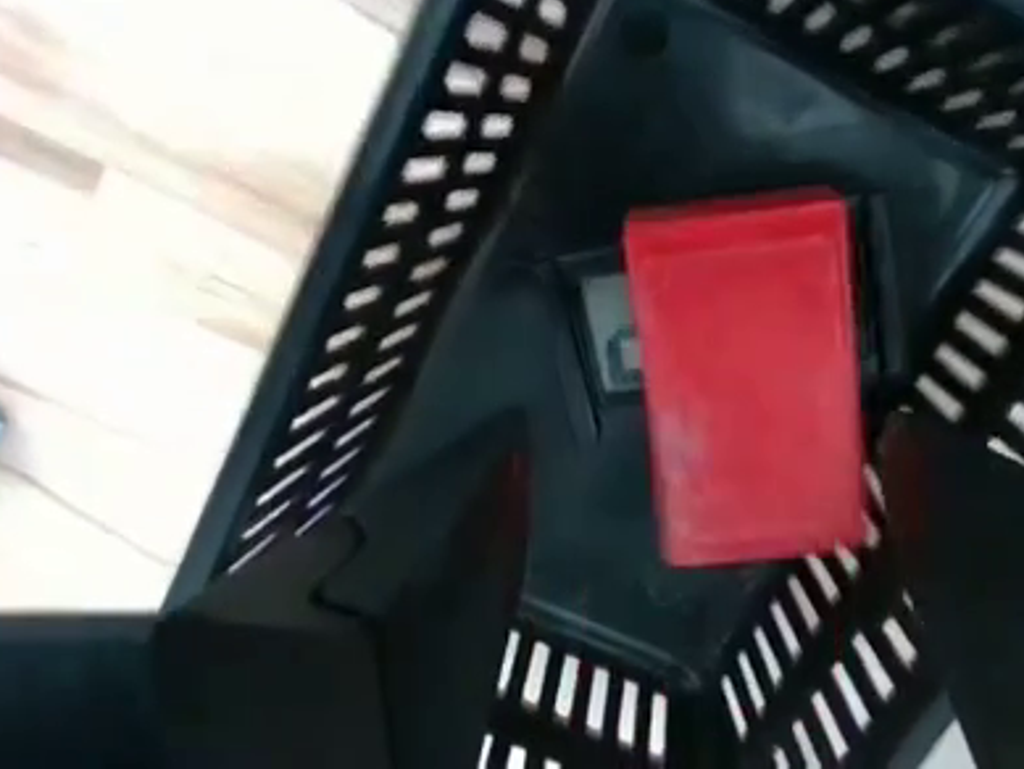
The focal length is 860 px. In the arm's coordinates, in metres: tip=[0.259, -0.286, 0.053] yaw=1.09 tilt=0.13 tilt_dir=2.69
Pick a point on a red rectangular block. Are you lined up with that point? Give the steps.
Red rectangular block: pixel (738, 259)
Where the gripper would land: (696, 371)
Offset right in the picture: about 0.006 m
Offset up in the picture: about 0.018 m
Picture right, in the arm's axes = (cos(yaw), sin(yaw)) = (cos(1.09), sin(1.09)) = (0.462, 0.887)
Picture up, in the arm's axes = (-sin(yaw), cos(yaw)) = (-0.887, 0.462)
Move = offset right * picture right + offset up * picture up = 0.006 * (0.462, 0.887) + 0.018 * (-0.887, 0.462) = (-0.013, 0.014) m
New position = tip + move = (0.259, -0.286) + (-0.013, 0.014) = (0.246, -0.272) m
Length of the move = sqrt((-0.013)^2 + 0.014^2) = 0.019 m
Lined up (within 0.02 m)? 0.019 < 0.02, so yes
